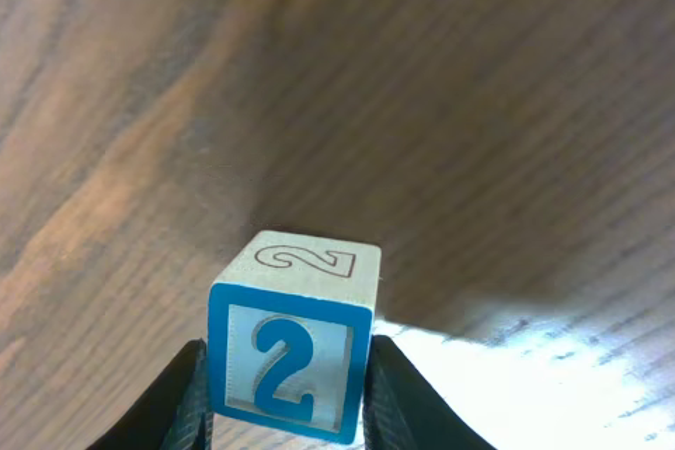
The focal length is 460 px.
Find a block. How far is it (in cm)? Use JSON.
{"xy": [292, 293], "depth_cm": 7.8}
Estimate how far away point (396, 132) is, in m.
0.096
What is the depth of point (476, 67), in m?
0.088
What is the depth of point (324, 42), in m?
0.097
